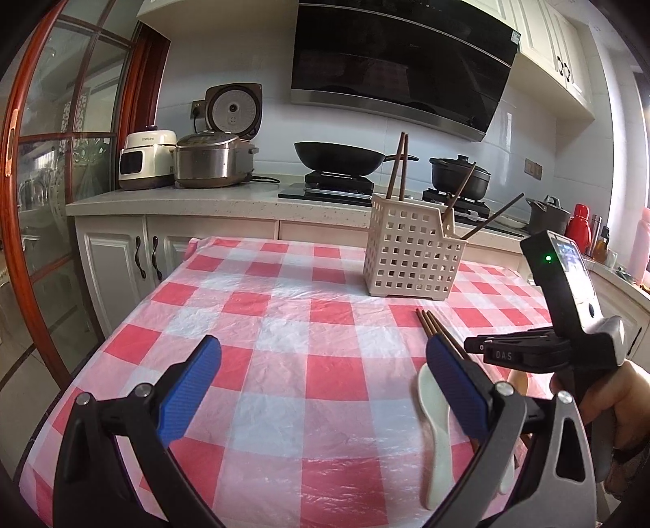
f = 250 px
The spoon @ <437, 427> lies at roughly 16.2 centimetres from the camera.
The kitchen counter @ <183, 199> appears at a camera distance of 52.1 centimetres.
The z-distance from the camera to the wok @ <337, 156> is 68.8 centimetres.
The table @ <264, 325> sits 28.5 centimetres from the camera.
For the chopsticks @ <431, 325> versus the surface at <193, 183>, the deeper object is the surface at <193, 183>.
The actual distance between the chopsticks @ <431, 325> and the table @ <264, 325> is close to 21.4 centimetres.
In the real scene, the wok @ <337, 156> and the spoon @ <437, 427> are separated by 69.8 centimetres, point to point.
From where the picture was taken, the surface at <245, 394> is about 19.0 centimetres away.
